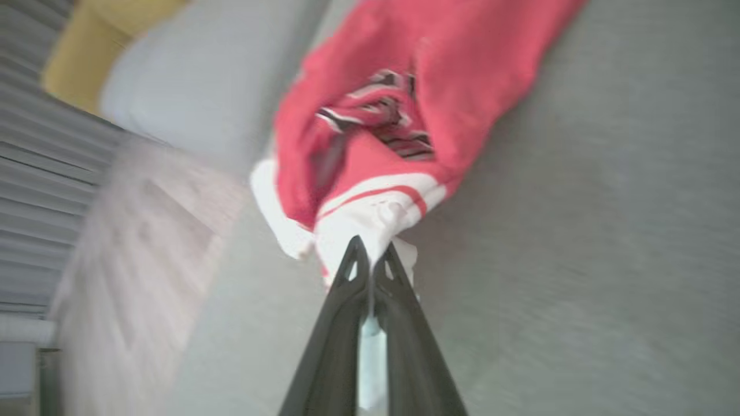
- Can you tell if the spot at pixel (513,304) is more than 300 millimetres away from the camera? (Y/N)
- N
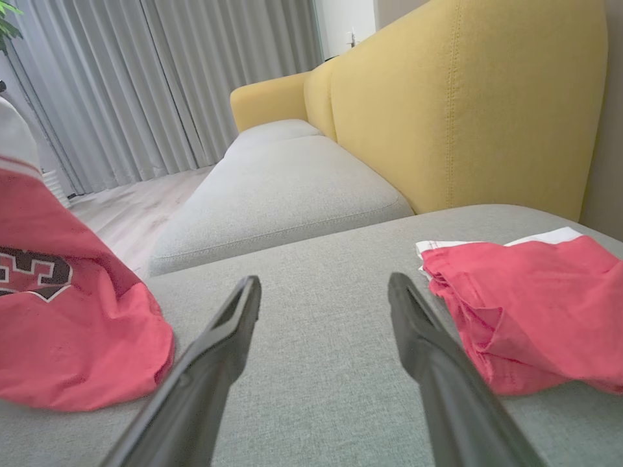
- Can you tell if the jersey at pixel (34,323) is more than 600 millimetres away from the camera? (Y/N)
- N
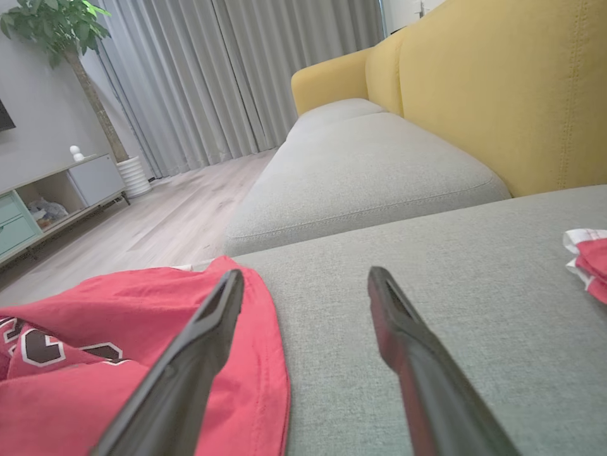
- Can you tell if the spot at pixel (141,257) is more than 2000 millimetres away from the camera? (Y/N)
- N
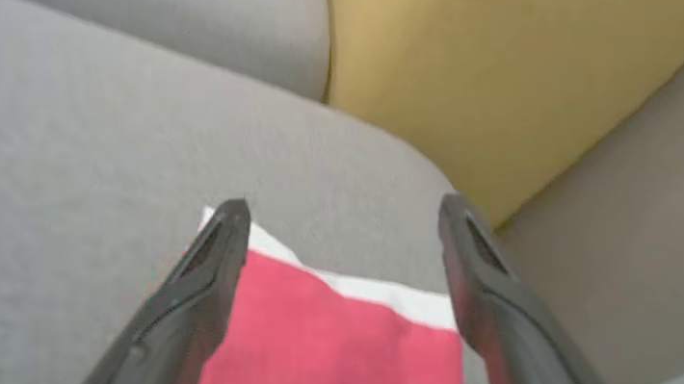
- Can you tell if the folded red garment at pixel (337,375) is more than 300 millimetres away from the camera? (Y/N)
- N
